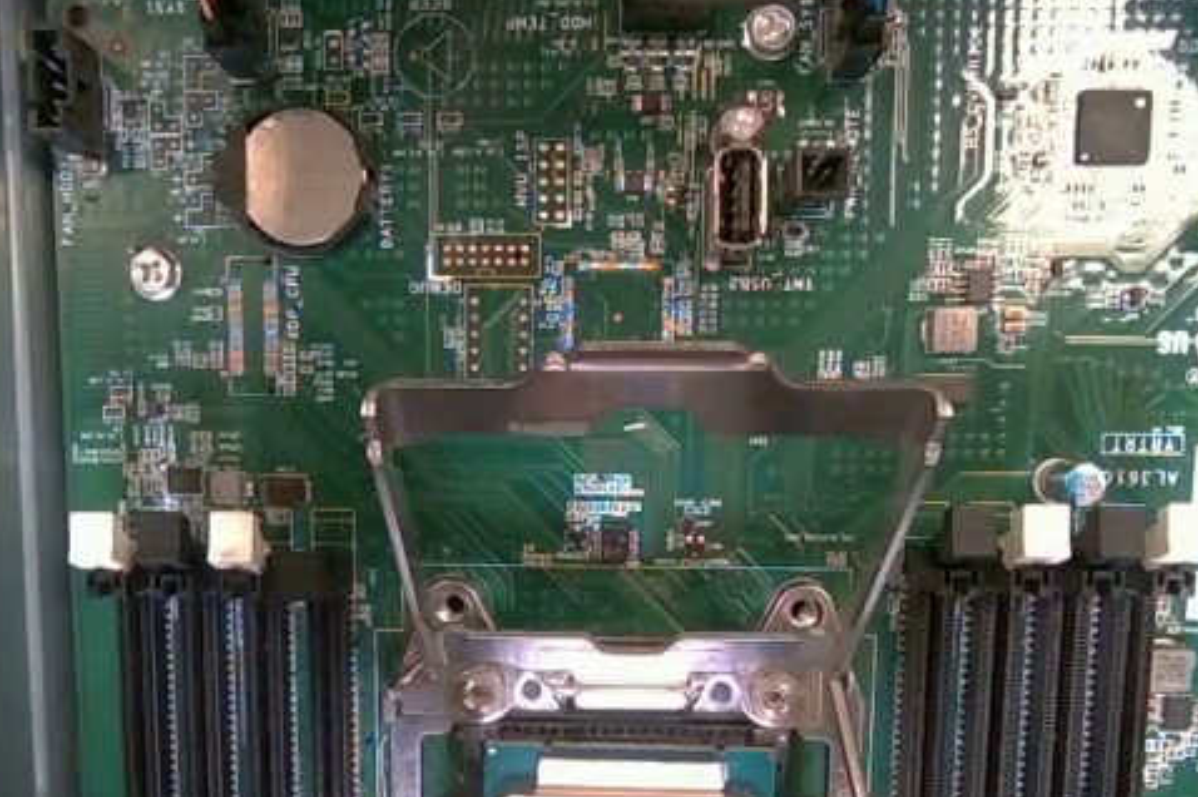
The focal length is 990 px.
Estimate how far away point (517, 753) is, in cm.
15.2
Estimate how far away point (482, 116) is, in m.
0.149
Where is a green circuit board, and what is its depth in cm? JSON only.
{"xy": [1136, 344], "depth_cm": 14.9}
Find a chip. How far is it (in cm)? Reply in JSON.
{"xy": [1114, 116], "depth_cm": 14.5}
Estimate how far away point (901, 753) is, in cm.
15.5
